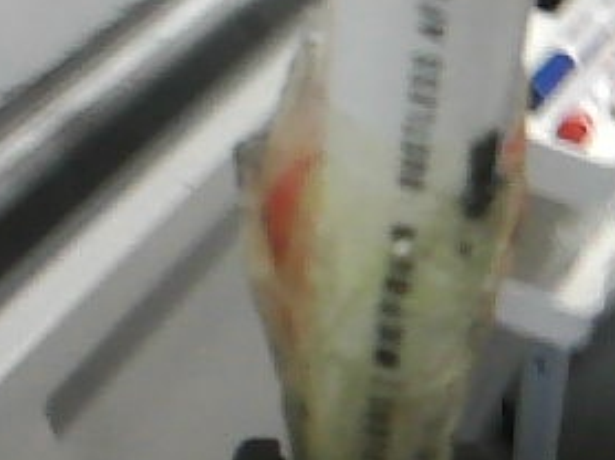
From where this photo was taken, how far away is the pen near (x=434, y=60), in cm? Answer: 6.4 cm
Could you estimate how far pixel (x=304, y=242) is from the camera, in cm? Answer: 7.6 cm
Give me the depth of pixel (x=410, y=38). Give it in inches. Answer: 2.5 in
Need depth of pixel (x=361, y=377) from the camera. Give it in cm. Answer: 8.0 cm
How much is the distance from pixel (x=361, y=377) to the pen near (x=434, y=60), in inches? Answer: 1.0 in
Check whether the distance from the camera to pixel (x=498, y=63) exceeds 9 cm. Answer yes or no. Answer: No
